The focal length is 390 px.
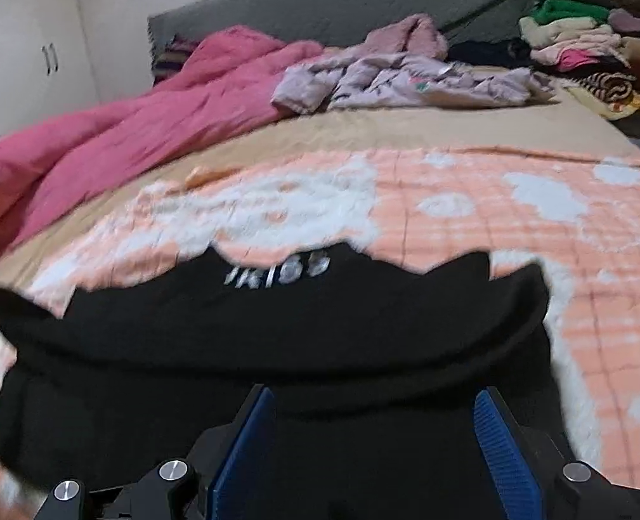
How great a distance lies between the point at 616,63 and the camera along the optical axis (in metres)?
1.028

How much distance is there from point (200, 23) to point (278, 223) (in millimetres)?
2039

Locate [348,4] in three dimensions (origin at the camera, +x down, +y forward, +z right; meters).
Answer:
(-1.297, 1.663, 0.094)

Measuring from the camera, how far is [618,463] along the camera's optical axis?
13.5 cm

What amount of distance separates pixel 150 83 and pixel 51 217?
1957 millimetres

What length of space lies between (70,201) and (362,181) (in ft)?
2.409

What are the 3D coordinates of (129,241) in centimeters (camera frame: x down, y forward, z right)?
(-3.0, 49.7, -26.6)

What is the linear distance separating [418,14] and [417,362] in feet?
5.834

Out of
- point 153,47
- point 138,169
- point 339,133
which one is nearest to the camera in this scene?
point 339,133

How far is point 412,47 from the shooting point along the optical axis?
1.423m

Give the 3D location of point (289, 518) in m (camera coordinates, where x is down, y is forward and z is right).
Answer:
(0.120, 0.154, -0.019)

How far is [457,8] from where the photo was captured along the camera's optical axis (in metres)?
1.524

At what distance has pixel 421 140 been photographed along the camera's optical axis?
64.5 cm

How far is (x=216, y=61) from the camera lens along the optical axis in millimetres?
1576

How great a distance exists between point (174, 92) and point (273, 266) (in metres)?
1.403

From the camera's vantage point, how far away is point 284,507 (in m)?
0.159

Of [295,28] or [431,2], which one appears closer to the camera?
[431,2]

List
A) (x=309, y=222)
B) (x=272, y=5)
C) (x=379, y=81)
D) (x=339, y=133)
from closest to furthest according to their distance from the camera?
(x=309, y=222), (x=339, y=133), (x=379, y=81), (x=272, y=5)

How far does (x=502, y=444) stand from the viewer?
0.082 m

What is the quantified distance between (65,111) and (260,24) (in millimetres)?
1554

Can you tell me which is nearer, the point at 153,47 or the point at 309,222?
the point at 309,222

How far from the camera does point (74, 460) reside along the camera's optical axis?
0.615ft
